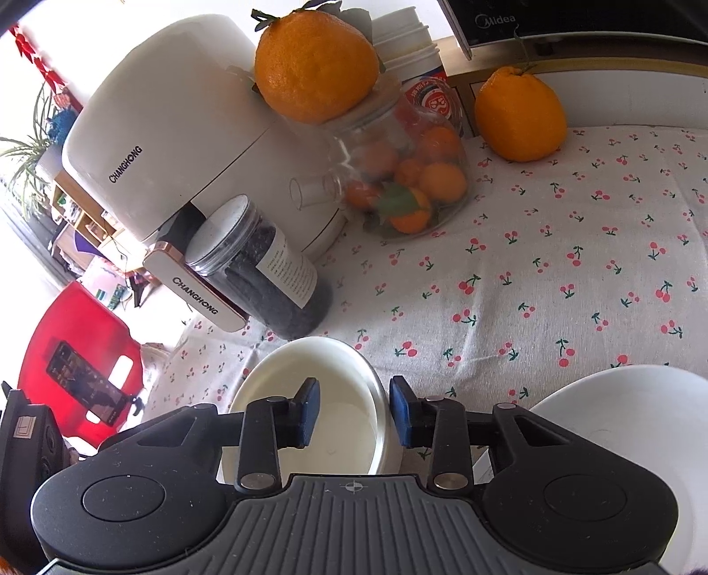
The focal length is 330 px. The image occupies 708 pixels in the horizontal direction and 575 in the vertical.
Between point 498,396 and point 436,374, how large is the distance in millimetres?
45

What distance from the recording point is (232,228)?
21.7 cm

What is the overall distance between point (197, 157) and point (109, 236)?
131.5 cm

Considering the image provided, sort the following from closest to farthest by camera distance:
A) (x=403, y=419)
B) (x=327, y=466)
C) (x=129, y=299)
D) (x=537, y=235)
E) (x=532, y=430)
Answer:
(x=532, y=430) → (x=403, y=419) → (x=327, y=466) → (x=537, y=235) → (x=129, y=299)

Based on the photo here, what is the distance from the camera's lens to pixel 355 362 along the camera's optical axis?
5.82 inches

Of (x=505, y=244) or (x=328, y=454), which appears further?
(x=505, y=244)

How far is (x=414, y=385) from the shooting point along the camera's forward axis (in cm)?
21.2

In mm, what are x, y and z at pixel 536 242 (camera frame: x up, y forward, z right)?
(49, 228, 142)

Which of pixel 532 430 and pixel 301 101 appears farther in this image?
pixel 301 101

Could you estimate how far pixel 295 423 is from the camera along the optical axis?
0.313 ft

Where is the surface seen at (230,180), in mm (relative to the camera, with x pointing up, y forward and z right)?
(108, 256, -108)

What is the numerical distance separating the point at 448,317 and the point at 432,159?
0.141 meters

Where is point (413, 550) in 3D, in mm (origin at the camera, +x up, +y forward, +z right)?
(-37, 40, 9)

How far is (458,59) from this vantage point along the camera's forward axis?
33.5 cm

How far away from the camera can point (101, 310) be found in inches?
18.19

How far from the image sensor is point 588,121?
27.3cm

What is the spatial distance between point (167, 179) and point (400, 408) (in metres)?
0.268

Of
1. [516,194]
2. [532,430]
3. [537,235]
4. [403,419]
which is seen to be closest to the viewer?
[532,430]

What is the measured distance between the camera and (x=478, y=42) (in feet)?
0.748

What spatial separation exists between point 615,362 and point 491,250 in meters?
0.130

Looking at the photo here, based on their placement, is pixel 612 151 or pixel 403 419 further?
pixel 612 151

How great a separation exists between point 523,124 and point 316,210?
217 mm

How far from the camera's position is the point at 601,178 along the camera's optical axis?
8.86 inches
